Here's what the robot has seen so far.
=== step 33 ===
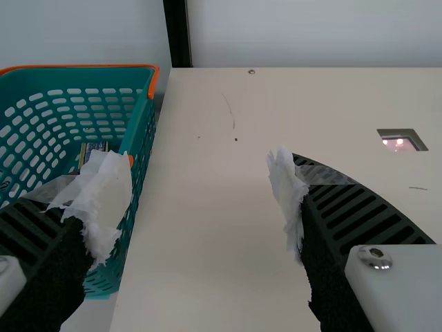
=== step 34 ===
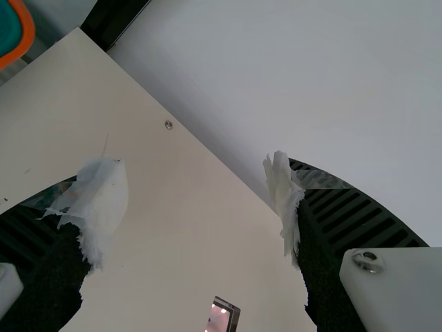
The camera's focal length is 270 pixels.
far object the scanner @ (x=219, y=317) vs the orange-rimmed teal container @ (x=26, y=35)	The scanner
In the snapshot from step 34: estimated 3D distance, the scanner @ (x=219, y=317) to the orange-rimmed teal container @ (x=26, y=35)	40.4 centimetres
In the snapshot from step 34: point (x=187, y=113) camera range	45.4 centimetres
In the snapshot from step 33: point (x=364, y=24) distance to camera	53.8 centimetres
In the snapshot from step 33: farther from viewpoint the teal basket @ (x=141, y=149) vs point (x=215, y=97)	Point (x=215, y=97)
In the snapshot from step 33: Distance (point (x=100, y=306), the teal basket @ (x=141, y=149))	19.6 centimetres
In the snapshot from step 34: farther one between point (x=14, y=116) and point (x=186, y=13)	Point (x=186, y=13)
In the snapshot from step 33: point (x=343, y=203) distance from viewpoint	9.0 centimetres
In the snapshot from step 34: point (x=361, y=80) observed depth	34.3 centimetres
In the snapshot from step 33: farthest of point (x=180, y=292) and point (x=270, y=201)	Point (x=270, y=201)
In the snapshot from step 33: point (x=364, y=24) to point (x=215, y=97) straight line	34.5 centimetres
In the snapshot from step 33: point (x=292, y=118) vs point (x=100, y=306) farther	Point (x=292, y=118)
